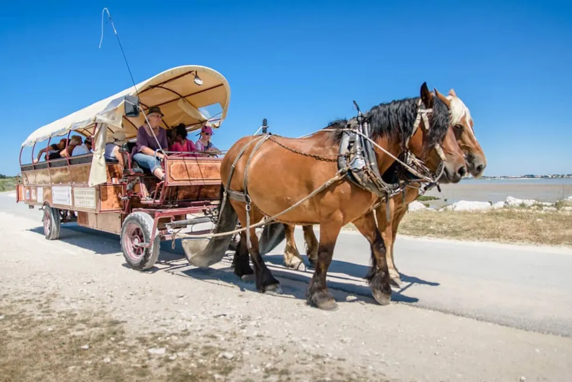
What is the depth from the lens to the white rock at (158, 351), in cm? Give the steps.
Edges: (147, 351), (165, 351)
Physical size parallel to the image plane ≈ 14.7 cm
Size in the image = 165 − 147 = 18 px
Focal length ≈ 420 px
Distance from the camera = focal length × physical size ÷ size in the image = 420 × 14.7 ÷ 18 = 343.0 cm
